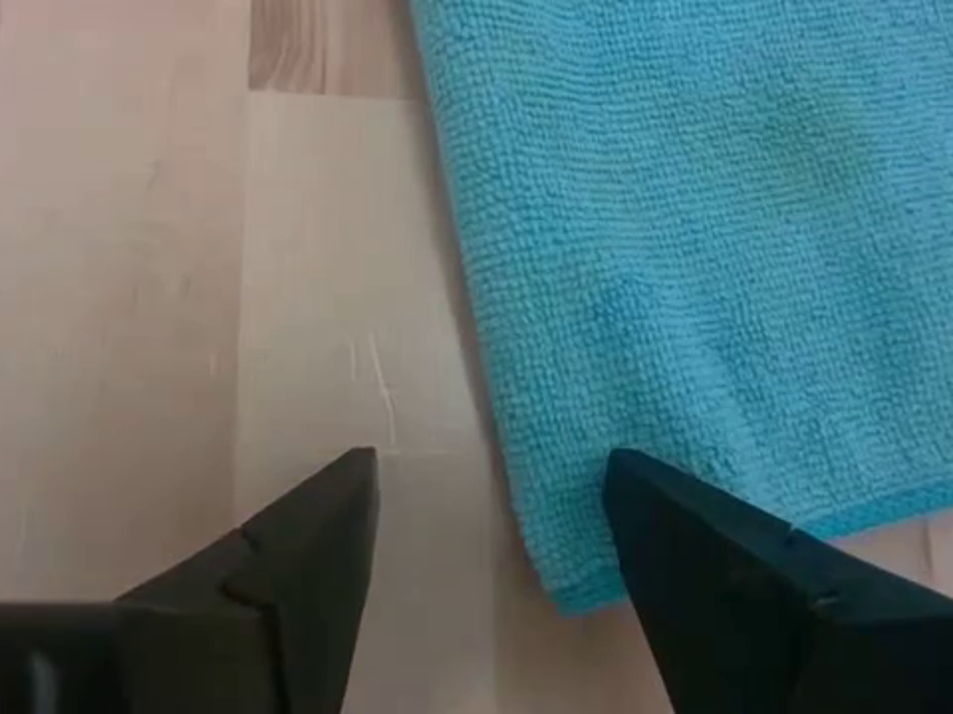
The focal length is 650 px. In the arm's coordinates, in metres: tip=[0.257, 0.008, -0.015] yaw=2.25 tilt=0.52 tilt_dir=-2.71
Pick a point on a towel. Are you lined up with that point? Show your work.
Towel: pixel (757, 171)
Spot straight below the gripper: (487, 470)
Error right in the image: about 0.053 m
Error up in the image: about 0.056 m
Image right, in the arm's axes = (cos(yaw), sin(yaw)) = (cos(2.25), sin(2.25)) = (-0.628, 0.778)
Image up, in the arm's axes = (-sin(yaw), cos(yaw)) = (-0.778, -0.628)
Move = error right * image right + error up * image up = 0.053 * (-0.628, 0.778) + 0.056 * (-0.778, -0.628) = (-0.077, 0.006) m
New position = tip + move = (0.257, 0.008) + (-0.077, 0.006) = (0.180, 0.014) m
Distance to move = sqrt((-0.077)^2 + 0.006^2) = 0.077 m
Lined up (within 0.02 m)? 0.077 >= 0.02, so no
